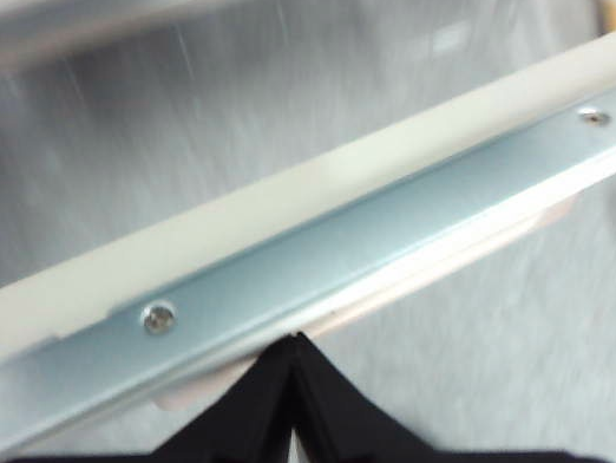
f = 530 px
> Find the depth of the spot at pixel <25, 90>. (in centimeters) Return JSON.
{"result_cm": 23.8}
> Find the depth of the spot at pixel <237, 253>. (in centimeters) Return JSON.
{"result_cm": 12.5}
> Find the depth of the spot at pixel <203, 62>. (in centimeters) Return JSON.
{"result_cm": 25.9}
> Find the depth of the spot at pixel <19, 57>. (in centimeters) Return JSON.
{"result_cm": 19.4}
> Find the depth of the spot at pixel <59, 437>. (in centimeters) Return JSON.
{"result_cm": 10.6}
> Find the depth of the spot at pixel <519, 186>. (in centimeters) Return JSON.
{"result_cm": 13.2}
